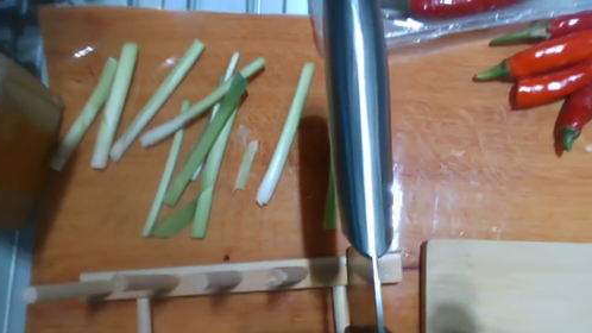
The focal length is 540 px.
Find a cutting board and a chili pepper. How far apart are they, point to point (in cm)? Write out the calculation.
Cutting board: pixel (555, 293), depth: about 32.7 cm
Chili pepper: pixel (560, 52), depth: about 34.2 cm
Offset across the image: about 15.0 cm
Depth offset = 34.2 - 32.7 = 1.5 cm
Total distance = sqrt(offset across the image^2 + depth offset^2) = sqrt(15.0^2 + 1.5^2) = 15.1 cm
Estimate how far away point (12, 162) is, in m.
0.346
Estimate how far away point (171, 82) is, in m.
0.383
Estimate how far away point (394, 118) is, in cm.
36.8
